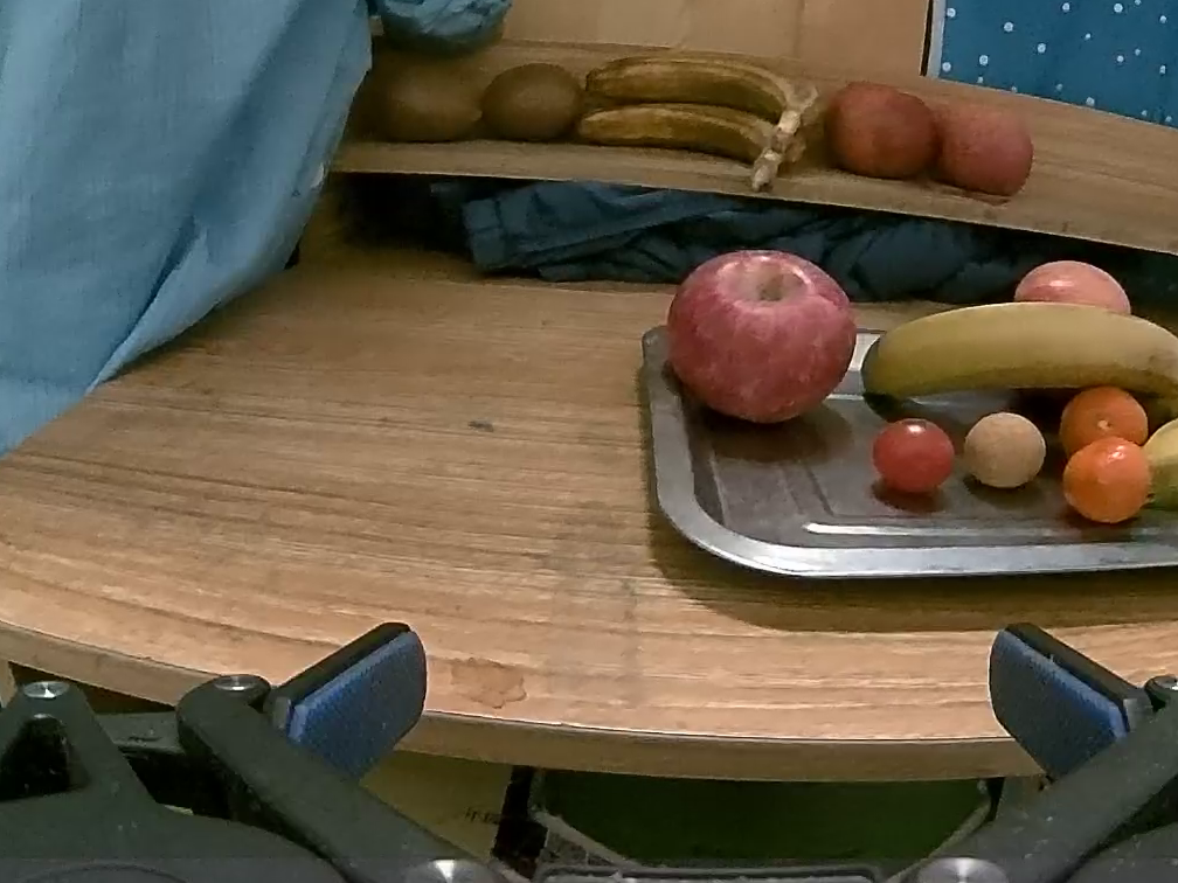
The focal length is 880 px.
Prompt: From the camera's view, a person staring at the large red apple at (759, 329) hears 'look at the small tan round fruit at (1005, 451)'. Which way do they turn, right or left?
Response: right

Prompt: If someone wrote a minus sign in front of their answer for the length of the small tan round fruit at (1005, 451) minus the length of the large red apple at (759, 329), did they err?
Response: no

Prompt: If this photo were mirrored left-to-right, would the large red apple at (759, 329) appear on the left or right of the small tan round fruit at (1005, 451)?
Response: right

Prompt: If a camera held a short fixed distance away must tile images to capture a whole object, which of the large red apple at (759, 329) or the small tan round fruit at (1005, 451) would need more tiles?
Response: the large red apple

